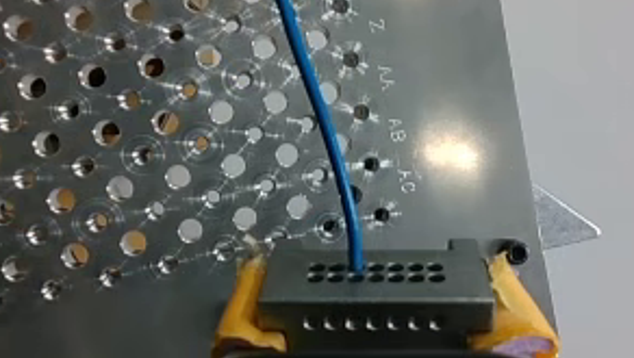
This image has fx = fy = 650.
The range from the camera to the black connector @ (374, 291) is 11.9 centimetres.
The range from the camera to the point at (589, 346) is 28.8 centimetres.
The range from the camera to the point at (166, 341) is 24.2 centimetres.
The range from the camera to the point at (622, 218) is 28.3 centimetres.
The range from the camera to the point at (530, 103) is 27.2 centimetres.
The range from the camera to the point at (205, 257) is 24.2 centimetres.
